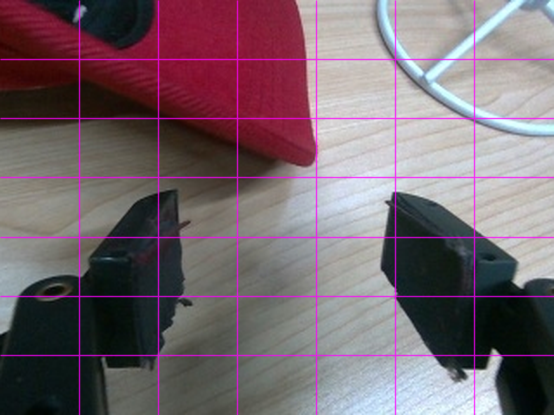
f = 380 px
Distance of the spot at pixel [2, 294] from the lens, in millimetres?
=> 114 millimeters
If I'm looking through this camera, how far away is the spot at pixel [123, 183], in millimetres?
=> 139 millimeters
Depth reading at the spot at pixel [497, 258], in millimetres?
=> 72 millimeters
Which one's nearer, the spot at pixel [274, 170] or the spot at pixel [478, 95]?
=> the spot at pixel [274, 170]
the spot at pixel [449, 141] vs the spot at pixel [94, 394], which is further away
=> the spot at pixel [449, 141]
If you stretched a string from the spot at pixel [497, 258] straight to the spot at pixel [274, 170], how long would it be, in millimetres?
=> 97 millimeters
